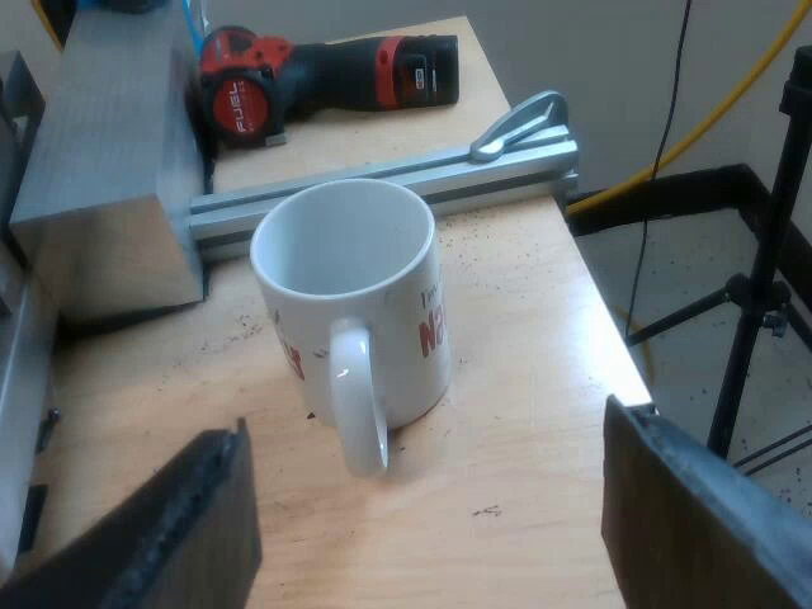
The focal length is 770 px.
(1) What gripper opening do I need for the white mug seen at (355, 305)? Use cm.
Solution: Approximately 7.6 cm
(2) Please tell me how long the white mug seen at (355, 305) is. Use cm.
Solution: Approximately 12.1 cm
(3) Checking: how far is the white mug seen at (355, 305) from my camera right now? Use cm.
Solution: Approximately 31.1 cm
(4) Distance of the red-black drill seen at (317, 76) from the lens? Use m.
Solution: Approximately 0.565 m
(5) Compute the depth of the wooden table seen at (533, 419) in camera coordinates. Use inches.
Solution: Approximately 14.6 in
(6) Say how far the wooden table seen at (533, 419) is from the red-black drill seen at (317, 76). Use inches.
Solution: Approximately 12.7 in
